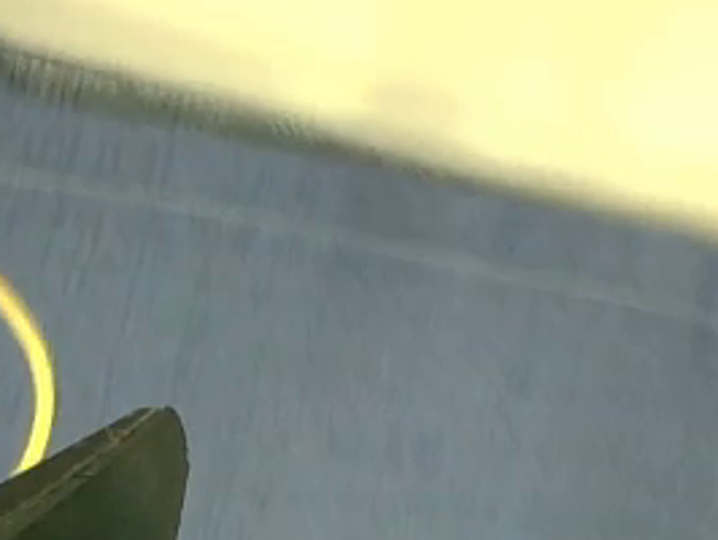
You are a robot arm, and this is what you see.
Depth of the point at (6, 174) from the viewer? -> Roughly 23 centimeters.
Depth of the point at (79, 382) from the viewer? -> Roughly 25 centimeters.
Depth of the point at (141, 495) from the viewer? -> Roughly 14 centimeters.
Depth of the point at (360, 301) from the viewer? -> Roughly 26 centimeters.
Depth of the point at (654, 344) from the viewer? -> Roughly 27 centimeters.
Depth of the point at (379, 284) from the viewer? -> Roughly 26 centimeters.
